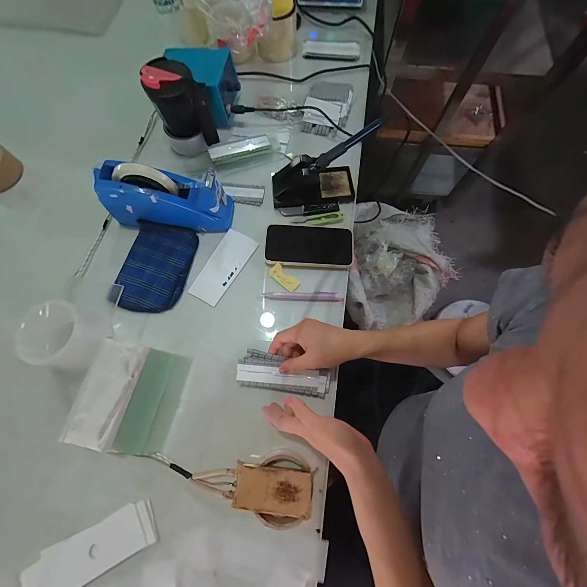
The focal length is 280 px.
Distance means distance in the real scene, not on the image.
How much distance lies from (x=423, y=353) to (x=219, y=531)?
1.238 feet

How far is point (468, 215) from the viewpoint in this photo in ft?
5.186

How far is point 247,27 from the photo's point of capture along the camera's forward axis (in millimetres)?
590

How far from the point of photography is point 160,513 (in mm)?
391

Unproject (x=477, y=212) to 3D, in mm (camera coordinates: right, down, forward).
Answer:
(1030, -451, 1574)

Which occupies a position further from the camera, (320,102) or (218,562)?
(320,102)

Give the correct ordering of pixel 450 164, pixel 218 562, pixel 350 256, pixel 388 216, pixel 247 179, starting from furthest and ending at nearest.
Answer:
pixel 450 164 → pixel 388 216 → pixel 247 179 → pixel 350 256 → pixel 218 562

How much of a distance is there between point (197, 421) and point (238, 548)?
0.563 feet

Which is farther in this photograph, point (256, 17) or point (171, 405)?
point (256, 17)

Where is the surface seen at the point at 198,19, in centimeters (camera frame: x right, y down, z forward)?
(-22.8, -65.5, 67.4)

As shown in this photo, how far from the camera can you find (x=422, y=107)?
1086 millimetres

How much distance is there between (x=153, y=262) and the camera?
51.2 cm

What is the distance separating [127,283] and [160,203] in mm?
151

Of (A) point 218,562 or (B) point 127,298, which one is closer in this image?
(A) point 218,562

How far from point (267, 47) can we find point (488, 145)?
0.951 metres

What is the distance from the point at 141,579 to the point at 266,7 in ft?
3.152

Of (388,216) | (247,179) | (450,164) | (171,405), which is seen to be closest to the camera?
(171,405)

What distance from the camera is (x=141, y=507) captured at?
38.8 cm

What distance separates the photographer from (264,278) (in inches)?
19.95

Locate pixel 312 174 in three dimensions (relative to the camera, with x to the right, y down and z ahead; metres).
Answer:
(0.035, -0.217, 0.514)

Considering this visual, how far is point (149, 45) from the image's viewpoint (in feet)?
2.308

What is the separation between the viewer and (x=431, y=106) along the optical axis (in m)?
1.085

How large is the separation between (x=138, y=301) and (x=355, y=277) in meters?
0.642
